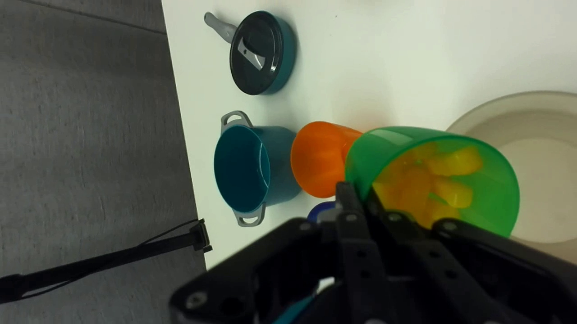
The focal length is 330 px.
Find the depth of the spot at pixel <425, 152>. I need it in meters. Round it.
0.20 meters

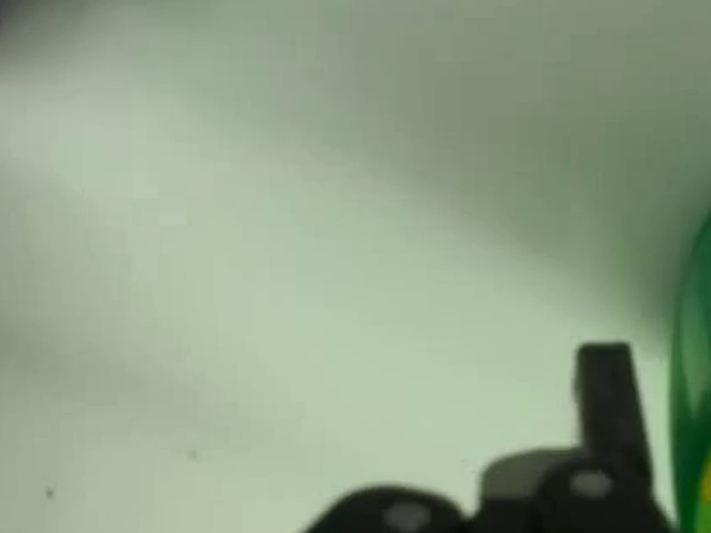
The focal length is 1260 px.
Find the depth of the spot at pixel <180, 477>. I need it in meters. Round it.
0.23 meters

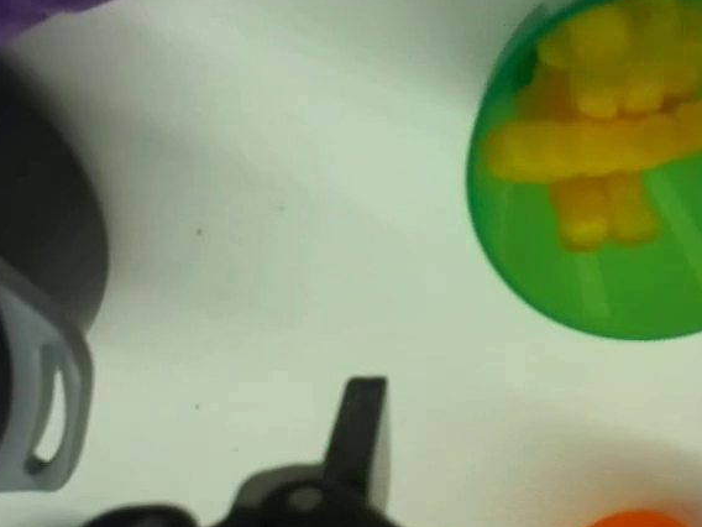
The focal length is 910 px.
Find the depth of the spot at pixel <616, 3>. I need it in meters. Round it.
0.18 meters

